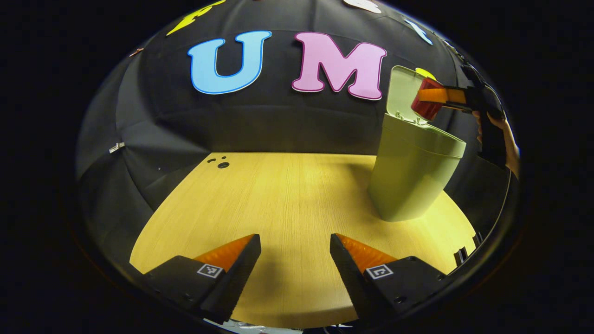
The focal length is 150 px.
Tell me the distance between the camera and the wooden table at [278, 195]. Answer in centimetres. Reply in plain English. 45.6 centimeters or so.
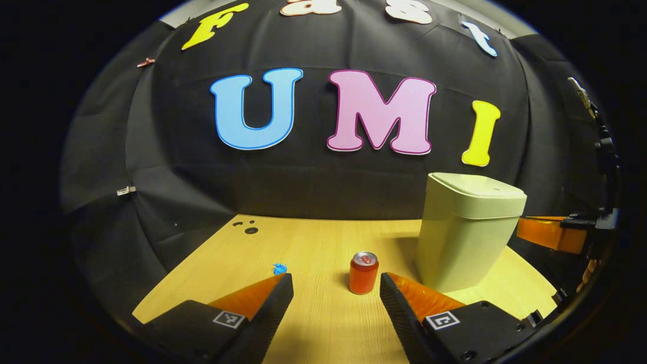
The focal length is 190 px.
Tell me the distance between the camera and the pop can at [363, 272]. Answer in centimetres. Reply in plain English. 34.8 centimeters or so.
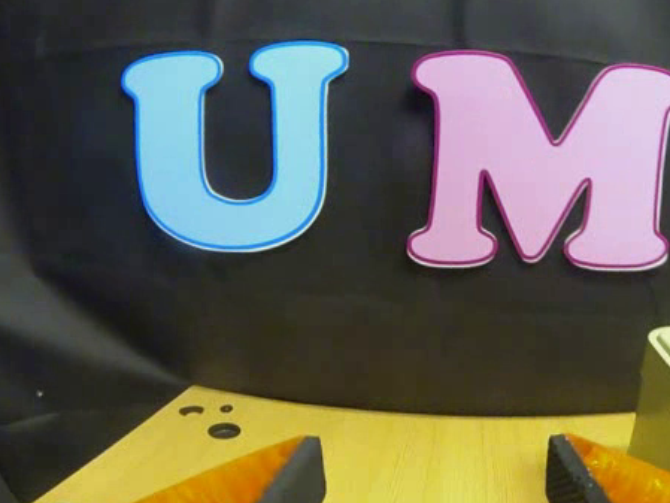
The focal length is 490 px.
Tell me the distance between the camera and the surface at [106, 50]. Answer in centimetres. Reply in plain English. 65.3 centimeters or so.
